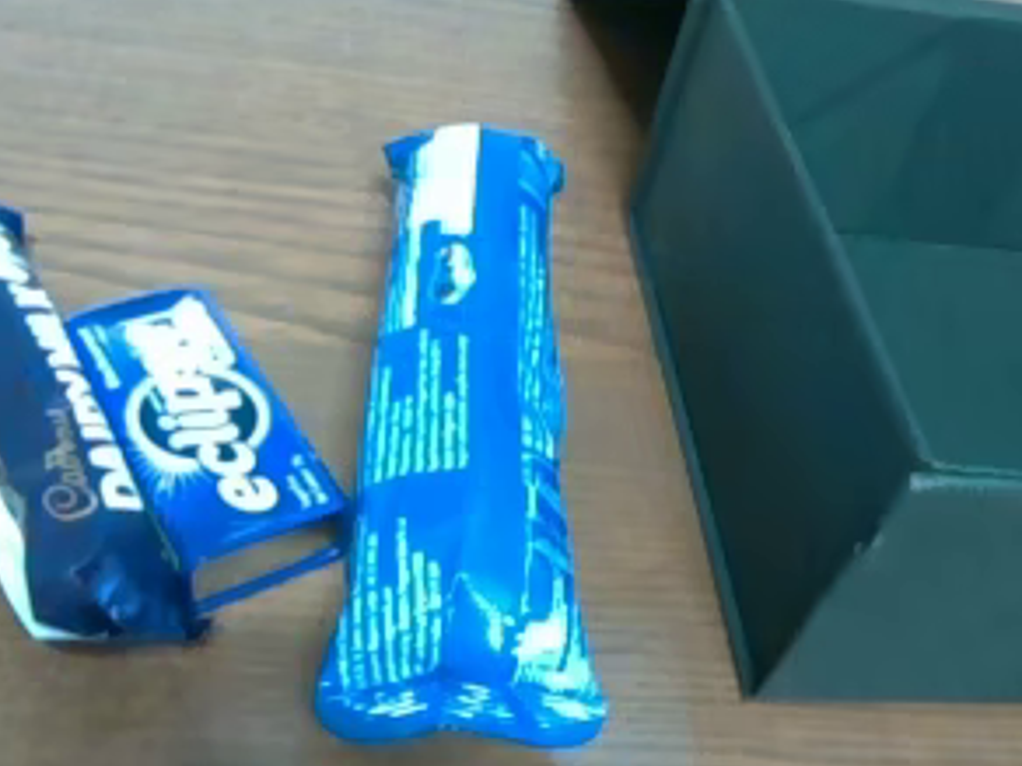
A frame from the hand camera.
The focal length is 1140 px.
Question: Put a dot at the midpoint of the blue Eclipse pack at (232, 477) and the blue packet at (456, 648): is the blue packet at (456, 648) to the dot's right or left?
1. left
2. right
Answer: 2

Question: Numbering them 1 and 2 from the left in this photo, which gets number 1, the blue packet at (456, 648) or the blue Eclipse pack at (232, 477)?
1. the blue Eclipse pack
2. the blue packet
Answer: 1

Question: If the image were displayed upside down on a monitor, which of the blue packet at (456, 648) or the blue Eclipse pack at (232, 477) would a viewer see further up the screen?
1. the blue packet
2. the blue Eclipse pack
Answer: 1

